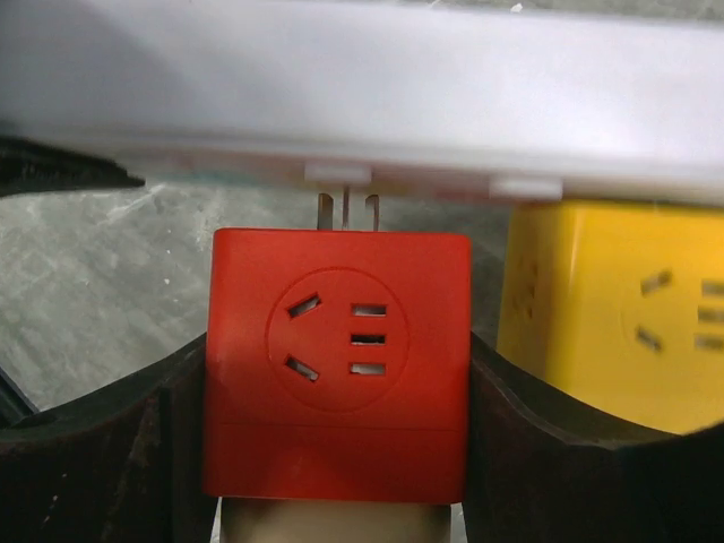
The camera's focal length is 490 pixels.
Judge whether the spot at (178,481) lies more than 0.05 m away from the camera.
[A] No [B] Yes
B
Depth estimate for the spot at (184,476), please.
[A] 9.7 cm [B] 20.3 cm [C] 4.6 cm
A
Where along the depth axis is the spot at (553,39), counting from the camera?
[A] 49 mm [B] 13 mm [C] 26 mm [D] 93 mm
D
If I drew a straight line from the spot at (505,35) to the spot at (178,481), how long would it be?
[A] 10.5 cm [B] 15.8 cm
A
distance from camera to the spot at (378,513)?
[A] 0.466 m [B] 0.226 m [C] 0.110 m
C
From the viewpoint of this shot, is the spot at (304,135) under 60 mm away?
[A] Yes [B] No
B
